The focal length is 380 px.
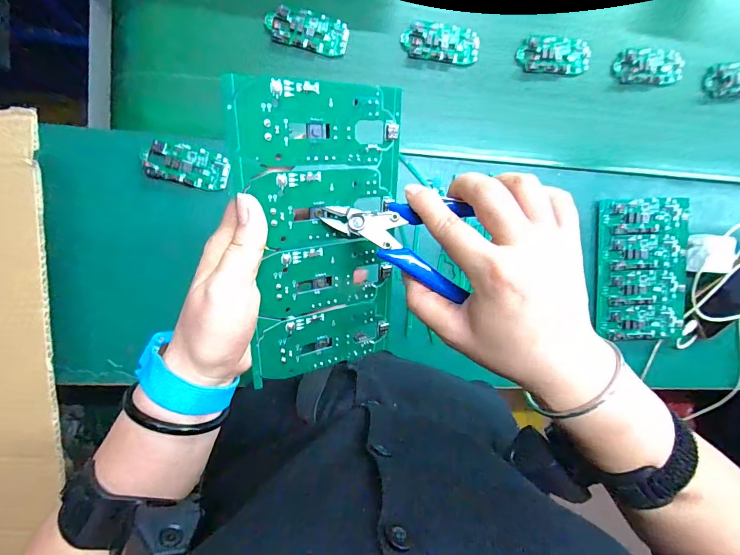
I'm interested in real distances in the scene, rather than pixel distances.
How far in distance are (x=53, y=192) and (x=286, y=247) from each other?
37.5cm

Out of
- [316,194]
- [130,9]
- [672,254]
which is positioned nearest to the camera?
[316,194]

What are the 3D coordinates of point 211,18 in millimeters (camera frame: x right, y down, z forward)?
(-189, -307, 454)

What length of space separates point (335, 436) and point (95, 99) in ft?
2.03

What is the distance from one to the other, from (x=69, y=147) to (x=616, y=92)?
0.68m

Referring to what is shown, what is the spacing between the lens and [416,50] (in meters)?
0.47

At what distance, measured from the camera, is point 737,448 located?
0.74 m

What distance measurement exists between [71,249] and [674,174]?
78.1 centimetres

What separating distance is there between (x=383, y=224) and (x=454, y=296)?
6.3 centimetres

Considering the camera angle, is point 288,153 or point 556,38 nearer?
point 288,153

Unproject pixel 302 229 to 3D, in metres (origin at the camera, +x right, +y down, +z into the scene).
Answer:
(-0.042, -0.030, 0.240)

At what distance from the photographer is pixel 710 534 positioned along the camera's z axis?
0.749 feet

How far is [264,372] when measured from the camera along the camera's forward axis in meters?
0.26

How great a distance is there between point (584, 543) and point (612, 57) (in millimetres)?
576

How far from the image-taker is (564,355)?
208 mm

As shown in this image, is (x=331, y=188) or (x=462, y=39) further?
(x=462, y=39)

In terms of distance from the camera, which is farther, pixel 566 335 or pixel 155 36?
pixel 155 36

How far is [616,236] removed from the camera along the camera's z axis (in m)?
0.51

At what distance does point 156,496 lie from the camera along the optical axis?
22.8 centimetres

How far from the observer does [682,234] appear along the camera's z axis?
0.50 m

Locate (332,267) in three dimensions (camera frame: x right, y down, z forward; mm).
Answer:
(-25, -7, 260)

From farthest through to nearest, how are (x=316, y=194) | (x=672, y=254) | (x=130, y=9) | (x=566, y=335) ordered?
(x=672, y=254) > (x=130, y=9) > (x=316, y=194) > (x=566, y=335)

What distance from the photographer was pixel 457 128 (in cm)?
49.1
